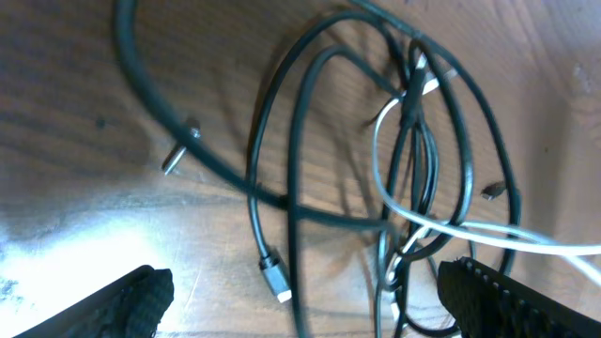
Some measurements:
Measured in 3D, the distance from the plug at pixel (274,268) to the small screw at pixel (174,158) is 8.0 cm.
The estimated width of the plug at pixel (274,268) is 1.2 cm.
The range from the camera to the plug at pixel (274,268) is 16.6 cm.
